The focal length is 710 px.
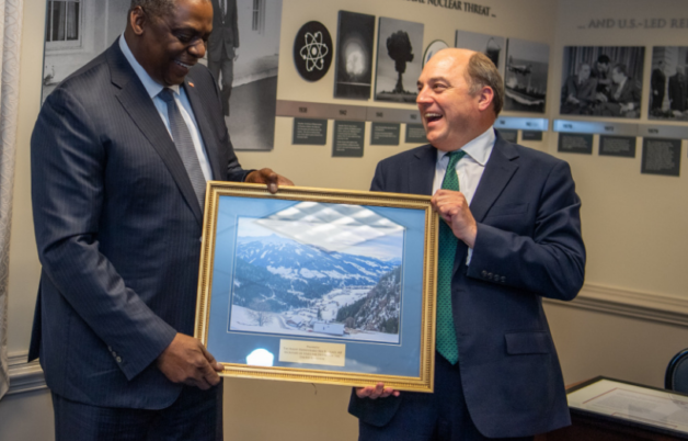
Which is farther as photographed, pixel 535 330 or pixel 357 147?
pixel 357 147

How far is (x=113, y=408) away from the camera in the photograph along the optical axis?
218 cm

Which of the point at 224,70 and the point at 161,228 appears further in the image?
the point at 224,70

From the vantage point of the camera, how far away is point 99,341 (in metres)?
2.16

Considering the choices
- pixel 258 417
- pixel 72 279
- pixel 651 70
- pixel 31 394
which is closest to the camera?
pixel 72 279

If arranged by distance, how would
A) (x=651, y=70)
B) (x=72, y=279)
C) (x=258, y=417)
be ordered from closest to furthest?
1. (x=72, y=279)
2. (x=258, y=417)
3. (x=651, y=70)

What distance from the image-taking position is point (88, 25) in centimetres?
310

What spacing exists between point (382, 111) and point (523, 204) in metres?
2.30

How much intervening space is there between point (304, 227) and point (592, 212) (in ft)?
13.0

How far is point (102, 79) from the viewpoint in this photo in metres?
2.16

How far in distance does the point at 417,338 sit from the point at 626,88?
396cm

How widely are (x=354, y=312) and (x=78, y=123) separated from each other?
101 centimetres

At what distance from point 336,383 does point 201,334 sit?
45 cm

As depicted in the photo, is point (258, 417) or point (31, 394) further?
point (258, 417)

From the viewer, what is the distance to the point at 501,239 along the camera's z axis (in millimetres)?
2171

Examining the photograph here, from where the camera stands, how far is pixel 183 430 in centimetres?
238

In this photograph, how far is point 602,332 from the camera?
5601mm

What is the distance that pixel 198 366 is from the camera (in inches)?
83.1

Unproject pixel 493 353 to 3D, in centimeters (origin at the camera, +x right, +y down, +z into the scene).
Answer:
(46, 41, 223)

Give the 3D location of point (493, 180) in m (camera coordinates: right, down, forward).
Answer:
(0.48, -0.13, 2.31)

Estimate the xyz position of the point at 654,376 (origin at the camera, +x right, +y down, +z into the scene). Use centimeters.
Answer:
(230, 116, 538)

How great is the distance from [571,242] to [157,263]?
50.8 inches

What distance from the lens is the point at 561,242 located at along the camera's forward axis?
2260 mm
